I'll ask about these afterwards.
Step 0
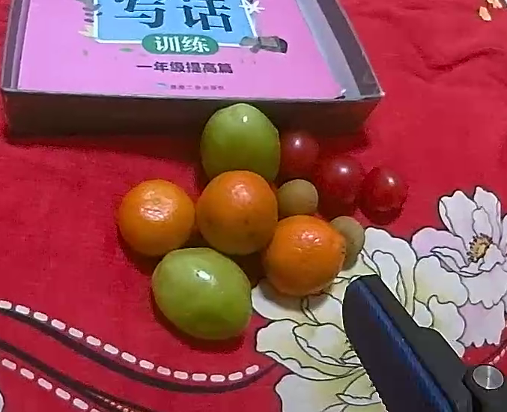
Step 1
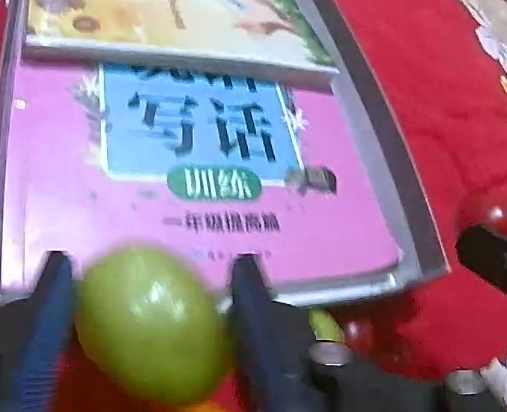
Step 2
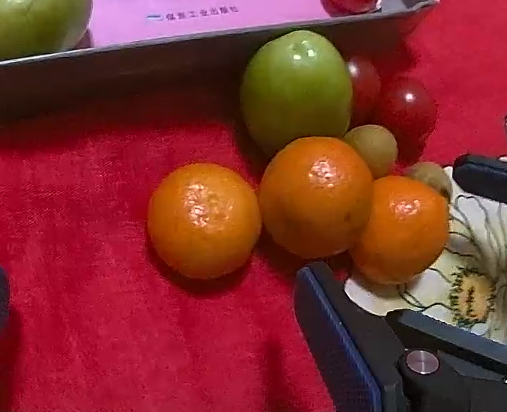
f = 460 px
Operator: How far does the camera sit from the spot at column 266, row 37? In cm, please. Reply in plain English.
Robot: 15.8 cm from the camera.
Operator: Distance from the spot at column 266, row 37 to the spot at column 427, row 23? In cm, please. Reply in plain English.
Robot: About 13.6 cm.
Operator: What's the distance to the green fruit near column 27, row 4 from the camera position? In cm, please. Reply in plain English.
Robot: The green fruit near column 27, row 4 sits about 11.8 cm away.
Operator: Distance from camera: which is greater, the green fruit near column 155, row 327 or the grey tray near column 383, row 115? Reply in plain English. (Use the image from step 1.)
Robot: The more distant is the grey tray.
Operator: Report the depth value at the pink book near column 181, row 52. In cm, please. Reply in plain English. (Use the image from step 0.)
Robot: Looks like 29.1 cm.
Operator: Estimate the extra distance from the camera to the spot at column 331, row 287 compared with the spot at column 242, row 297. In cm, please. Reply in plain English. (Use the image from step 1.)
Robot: The spot at column 331, row 287 is farther by 13.4 cm.
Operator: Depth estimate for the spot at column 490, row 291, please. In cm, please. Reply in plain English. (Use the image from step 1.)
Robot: Its depth is about 29.2 cm.
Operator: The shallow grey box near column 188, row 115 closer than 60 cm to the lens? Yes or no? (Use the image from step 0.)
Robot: yes
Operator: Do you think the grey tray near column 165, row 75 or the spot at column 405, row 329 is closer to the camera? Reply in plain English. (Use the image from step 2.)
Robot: The spot at column 405, row 329 is nearer.
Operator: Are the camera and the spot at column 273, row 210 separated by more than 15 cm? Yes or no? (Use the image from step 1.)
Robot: yes
